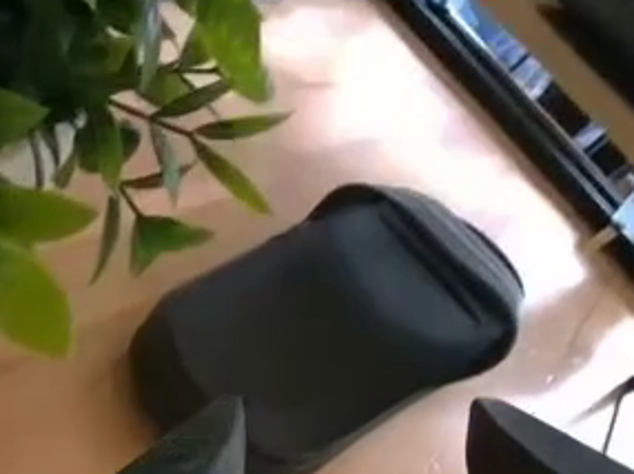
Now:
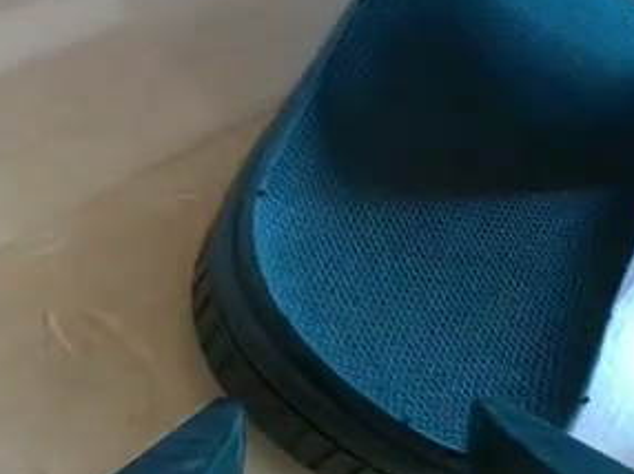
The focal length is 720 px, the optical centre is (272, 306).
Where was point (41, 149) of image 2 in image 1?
[258, 222]
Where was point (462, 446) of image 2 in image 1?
on the gripper
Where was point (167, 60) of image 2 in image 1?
[292, 196]
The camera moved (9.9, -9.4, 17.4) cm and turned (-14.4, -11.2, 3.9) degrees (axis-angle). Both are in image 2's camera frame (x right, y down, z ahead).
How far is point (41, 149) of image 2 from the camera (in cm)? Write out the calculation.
In image 1: (258, 222)
Lens distortion: small
Corrected for the turn = (258, 222) rotated by (14.4, 11.2, -3.9) degrees = (392, 22)
Disparity in x = 392 - 41 = 351 px
Pixels from centre = 392 - 272 = 120 px
Depth = (focal length × move right - pixels from centre × move ahead) / disparity = (720 × 9.9 - 120 × 17.4) / 351 = (7128 - 2088) / 351 = 5040 / 351 = 14.4 cm
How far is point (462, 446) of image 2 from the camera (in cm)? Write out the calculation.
In image 1: it moves with the camera, so can't triangulate
Estimated depth ≈ 8.7 cm
